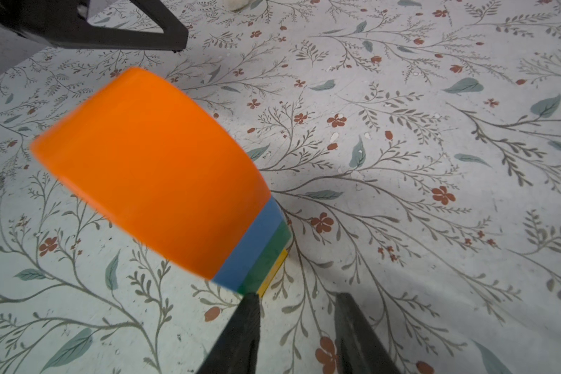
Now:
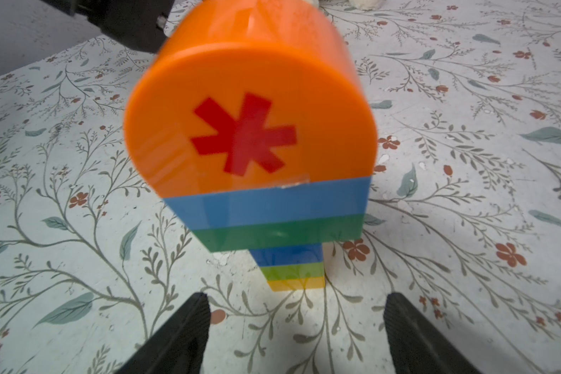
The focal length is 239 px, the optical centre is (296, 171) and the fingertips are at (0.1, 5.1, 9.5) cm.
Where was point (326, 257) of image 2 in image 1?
[298, 236]
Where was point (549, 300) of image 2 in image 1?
[473, 224]
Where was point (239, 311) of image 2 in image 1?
[231, 303]
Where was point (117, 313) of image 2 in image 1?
[119, 338]
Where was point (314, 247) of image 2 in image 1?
[286, 230]
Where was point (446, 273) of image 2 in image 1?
[396, 223]
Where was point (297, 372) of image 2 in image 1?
[289, 336]
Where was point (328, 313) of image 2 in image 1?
[307, 282]
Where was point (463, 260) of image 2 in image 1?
[408, 209]
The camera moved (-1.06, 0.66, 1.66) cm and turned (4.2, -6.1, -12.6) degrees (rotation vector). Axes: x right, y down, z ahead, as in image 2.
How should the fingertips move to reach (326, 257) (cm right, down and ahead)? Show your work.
Same point in image 1: (298, 236)
Lens distortion: small
With the camera's turn undone = (298, 236) rotated by (-4.2, 6.1, 12.6) degrees = (307, 257)
Shift in x = 307 − 326 = -19 px
Pixels from centre = 307 − 296 = 11 px
Depth = (focal length × move right − pixels from centre × move ahead) / shift = (239 × (-1.06) − 11 × 1.66) / (-19) = (-253.34 − 18.26) / (-19) = -271.6 / (-19) = 14.3 cm
Right of the camera ≈ 1.8 cm
Down from the camera ≈ 4.8 cm
From the fingertips = (right, down, depth) − fingertips = (1.8, 4.8, 14.3) − (0.1, 5.1, 9.5) = (1.7, -0.3, 4.8) cm
Is that point where the fingertips would close? no
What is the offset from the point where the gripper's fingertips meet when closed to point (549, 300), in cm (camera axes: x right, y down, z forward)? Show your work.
Same point in image 1: (473, 224)
Lens distortion: small
With the camera's turn undone = (473, 224) rotated by (-4.2, 6.1, 12.6) degrees = (501, 293)
Shift in x = 501 − 549 = -48 px
Pixels from centre = 501 − 296 = 205 px
Depth = (focal length × move right − pixels from centre × move ahead) / shift = (239 × (-1.06) − 205 × 1.66) / (-48) = (-253.34 − 340.3) / (-48) = -593.64 / (-48) = 12.4 cm
Right of the camera ≈ 13.2 cm
Down from the camera ≈ 6.3 cm
From the fingertips = (right, down, depth) − fingertips = (13.2, 6.3, 12.4) − (0.1, 5.1, 9.5) = (13.1, 1.2, 2.9) cm
Is that point where the fingertips would close? no
